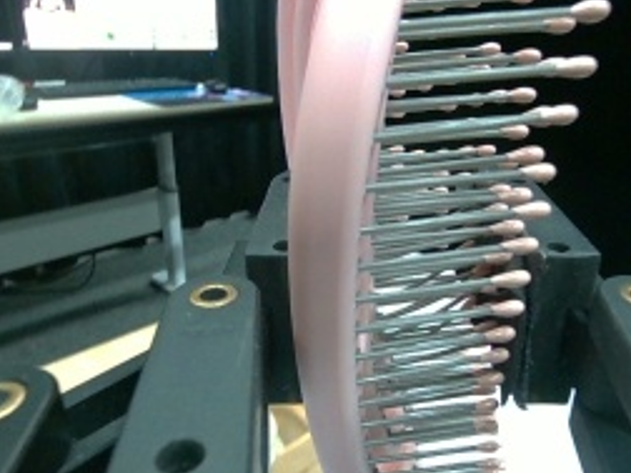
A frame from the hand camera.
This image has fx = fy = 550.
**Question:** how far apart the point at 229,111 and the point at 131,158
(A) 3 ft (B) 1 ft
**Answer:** A

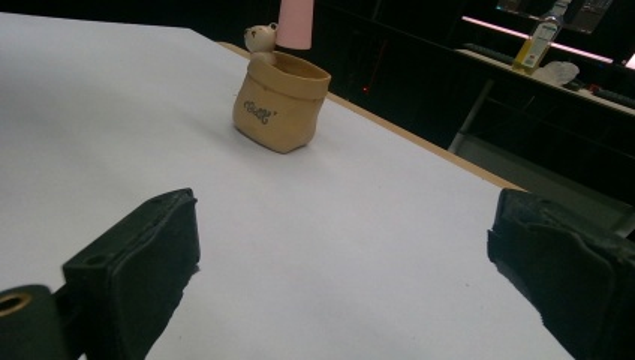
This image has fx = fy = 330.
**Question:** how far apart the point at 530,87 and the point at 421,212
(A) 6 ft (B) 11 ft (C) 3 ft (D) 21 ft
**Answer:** C

